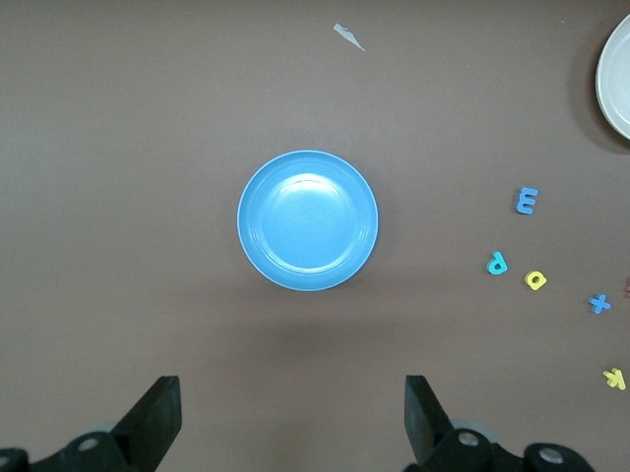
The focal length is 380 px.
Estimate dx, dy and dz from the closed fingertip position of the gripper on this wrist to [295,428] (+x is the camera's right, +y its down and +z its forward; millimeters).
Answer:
(-24, 228, 421)

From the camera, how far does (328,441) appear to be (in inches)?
23.11

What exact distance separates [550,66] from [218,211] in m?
0.514

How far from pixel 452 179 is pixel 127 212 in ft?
1.557

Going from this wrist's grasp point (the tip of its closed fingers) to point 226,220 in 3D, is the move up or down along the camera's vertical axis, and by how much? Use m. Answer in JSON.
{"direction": "up", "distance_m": 0.091}

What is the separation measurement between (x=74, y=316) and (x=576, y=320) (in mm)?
755

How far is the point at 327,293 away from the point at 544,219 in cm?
33.5

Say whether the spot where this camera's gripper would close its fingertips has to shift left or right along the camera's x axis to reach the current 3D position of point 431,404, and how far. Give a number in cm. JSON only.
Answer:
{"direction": "right", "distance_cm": 4.8}

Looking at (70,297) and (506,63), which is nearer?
(506,63)

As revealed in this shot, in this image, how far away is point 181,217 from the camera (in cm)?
55.6

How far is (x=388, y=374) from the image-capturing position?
576mm

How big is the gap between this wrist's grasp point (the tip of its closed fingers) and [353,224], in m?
0.398

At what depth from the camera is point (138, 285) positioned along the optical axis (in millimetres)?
566

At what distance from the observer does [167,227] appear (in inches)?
21.94

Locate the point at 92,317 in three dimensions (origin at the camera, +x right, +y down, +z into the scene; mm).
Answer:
(-341, 116, 571)

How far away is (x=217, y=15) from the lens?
1.729 feet

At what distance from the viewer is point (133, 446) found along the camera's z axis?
0.114 m

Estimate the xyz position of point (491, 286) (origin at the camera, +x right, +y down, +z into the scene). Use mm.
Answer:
(257, 69, 563)

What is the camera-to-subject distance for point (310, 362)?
575 millimetres

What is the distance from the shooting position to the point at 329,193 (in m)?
0.545

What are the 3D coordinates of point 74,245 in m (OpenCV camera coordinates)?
(-0.361, 0.008, 0.561)

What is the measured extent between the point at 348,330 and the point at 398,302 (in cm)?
8.5

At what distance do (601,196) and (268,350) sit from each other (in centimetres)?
53.9
